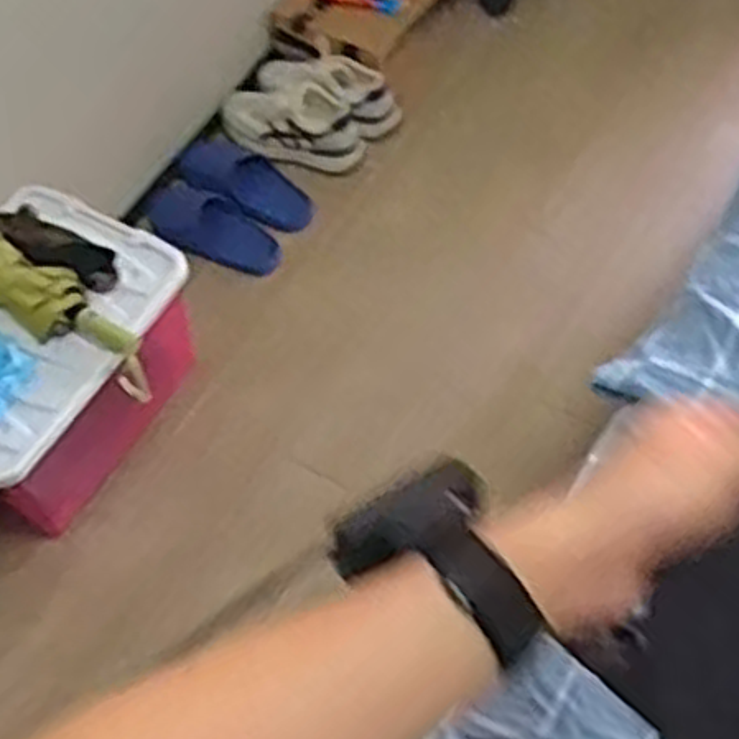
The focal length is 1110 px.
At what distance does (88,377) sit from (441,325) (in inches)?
22.38

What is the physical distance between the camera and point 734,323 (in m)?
1.348

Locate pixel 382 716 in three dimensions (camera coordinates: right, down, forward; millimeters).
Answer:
(5, 134, 424)

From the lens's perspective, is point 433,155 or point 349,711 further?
point 433,155

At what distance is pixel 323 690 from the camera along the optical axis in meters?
0.411

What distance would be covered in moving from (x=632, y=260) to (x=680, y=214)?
11.8 cm

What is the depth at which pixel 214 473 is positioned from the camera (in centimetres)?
176.3

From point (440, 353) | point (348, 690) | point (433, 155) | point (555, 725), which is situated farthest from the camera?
point (433, 155)

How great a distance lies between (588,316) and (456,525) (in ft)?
4.529

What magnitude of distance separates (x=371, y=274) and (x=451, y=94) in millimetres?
394

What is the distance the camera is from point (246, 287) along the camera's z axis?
1.910 metres

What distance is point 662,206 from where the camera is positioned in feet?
6.097

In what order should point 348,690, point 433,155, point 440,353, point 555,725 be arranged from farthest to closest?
point 433,155 > point 440,353 > point 555,725 > point 348,690

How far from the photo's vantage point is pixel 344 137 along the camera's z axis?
1964 mm

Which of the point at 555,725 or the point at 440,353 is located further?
the point at 440,353

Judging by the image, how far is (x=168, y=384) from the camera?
5.432 feet

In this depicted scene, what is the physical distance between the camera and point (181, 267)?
1.595 metres

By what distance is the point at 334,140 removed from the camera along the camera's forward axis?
196.0 centimetres

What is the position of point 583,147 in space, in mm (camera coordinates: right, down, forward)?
(371, -384, 1948)

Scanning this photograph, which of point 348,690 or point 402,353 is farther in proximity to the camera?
point 402,353

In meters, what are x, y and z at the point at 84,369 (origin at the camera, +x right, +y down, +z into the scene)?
(-0.388, 0.001, 1.528)

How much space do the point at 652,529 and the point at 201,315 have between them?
150.1 centimetres

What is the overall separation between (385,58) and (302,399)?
0.666 m
